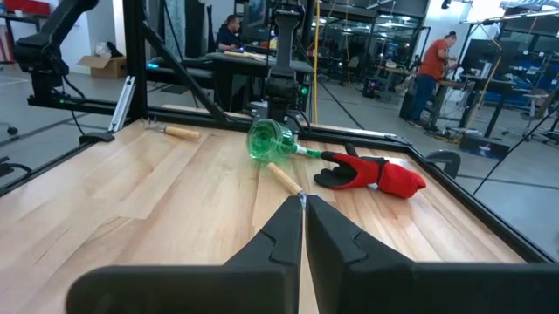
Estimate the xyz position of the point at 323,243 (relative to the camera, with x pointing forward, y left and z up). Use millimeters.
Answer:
(76, -12, -23)

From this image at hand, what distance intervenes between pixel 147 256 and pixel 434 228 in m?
0.413

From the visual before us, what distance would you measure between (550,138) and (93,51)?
28.878ft

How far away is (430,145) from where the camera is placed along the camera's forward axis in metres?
4.154

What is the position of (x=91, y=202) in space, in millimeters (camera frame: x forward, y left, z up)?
(387, 258, -60)

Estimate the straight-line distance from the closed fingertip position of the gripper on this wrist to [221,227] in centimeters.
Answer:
28.9

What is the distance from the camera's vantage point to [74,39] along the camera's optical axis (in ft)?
16.837

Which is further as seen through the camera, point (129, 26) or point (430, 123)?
point (430, 123)

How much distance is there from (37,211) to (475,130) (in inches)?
226.92

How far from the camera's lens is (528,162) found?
12.883ft

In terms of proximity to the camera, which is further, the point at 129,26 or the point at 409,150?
the point at 409,150

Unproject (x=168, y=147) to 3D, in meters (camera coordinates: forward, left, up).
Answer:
(0.594, 0.231, 0.024)

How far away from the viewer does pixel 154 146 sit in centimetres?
59.0

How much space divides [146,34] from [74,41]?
593.8cm

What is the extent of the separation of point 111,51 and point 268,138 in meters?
6.440

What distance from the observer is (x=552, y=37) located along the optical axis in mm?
4623

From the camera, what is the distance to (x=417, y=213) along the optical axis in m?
0.477

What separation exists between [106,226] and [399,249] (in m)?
0.382

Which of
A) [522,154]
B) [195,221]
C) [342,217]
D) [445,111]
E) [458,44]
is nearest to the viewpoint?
[342,217]

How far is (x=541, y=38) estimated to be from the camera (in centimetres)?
468.4

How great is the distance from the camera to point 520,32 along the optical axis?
15.245ft

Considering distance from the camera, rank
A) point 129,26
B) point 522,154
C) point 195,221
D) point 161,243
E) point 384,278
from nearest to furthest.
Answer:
point 384,278
point 161,243
point 195,221
point 129,26
point 522,154

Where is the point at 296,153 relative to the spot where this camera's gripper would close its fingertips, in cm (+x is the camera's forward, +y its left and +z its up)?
(55.0, -3.4, 3.1)

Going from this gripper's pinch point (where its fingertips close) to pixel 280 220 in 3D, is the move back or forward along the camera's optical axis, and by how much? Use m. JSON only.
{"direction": "back", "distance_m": 0.028}

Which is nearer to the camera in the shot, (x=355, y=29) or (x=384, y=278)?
(x=384, y=278)

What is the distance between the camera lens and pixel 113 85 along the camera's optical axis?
16.385ft

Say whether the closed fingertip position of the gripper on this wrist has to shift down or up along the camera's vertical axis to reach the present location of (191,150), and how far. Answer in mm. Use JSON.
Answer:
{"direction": "up", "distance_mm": 37}
